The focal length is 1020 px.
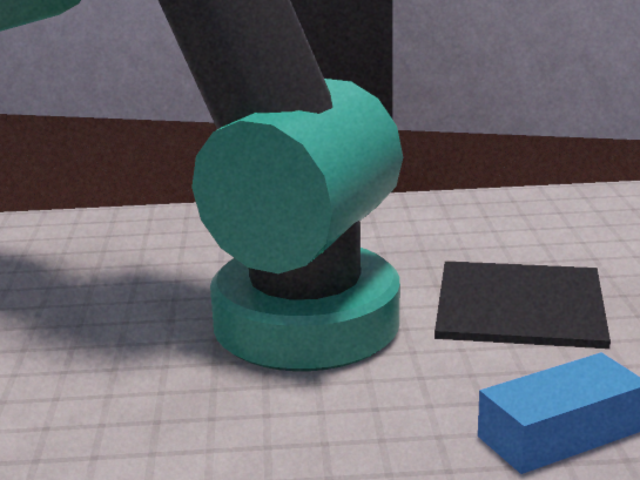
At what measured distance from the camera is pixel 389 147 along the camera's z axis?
583mm

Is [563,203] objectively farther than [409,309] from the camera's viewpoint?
Yes

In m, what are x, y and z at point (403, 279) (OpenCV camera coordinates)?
(0.055, 0.027, 0.675)

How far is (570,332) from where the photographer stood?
0.59 m

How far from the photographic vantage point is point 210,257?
0.72 m

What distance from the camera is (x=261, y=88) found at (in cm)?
53.7

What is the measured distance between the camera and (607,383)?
1.637 ft

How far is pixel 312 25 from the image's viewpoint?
8.168 feet

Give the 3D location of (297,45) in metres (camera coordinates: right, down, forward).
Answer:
(-0.012, -0.105, 0.548)

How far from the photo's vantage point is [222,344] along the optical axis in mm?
590

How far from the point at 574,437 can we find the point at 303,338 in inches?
6.08

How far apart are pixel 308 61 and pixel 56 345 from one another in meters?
0.23

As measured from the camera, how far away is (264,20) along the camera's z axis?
53.5 centimetres

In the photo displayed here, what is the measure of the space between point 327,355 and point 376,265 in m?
0.08

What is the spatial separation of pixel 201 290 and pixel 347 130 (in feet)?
0.58

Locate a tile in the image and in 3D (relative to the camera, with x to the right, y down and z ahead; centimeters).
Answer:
[521,305], at (12.4, 4.0, 62.4)
